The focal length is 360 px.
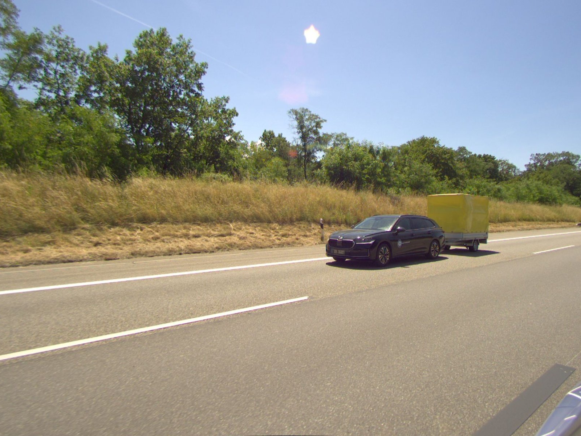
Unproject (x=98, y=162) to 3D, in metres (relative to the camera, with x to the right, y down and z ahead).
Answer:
(-8.71, -2.44, 16.36)

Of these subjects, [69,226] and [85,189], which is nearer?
[69,226]

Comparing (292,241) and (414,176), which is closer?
(292,241)

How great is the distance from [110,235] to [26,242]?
2.37m

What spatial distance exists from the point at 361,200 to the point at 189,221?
12.6 metres

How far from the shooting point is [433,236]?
11.8m

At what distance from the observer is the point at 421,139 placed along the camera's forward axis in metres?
46.8

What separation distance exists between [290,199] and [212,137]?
10.7 meters

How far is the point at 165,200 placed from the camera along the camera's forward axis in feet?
50.0

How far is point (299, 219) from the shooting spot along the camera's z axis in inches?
749

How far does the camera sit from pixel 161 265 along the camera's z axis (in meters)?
10.2

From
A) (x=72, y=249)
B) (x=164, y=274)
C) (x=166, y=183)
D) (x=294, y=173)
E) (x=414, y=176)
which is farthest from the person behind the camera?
(x=294, y=173)

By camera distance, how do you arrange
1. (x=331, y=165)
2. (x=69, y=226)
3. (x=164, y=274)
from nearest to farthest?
(x=164, y=274)
(x=69, y=226)
(x=331, y=165)

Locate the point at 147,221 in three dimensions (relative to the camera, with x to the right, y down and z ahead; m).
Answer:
(-5.57, 0.12, 14.10)

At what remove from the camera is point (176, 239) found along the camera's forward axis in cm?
1349

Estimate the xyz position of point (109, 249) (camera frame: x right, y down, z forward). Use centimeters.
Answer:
(-592, 98, 1176)

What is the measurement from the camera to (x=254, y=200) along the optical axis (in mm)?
17875

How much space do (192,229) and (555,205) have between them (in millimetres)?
57487

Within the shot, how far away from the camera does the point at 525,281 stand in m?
7.82

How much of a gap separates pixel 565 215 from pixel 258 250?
172 feet

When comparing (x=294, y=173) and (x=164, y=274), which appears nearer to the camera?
(x=164, y=274)

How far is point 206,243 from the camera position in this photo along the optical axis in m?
13.7

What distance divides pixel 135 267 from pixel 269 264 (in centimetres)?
371
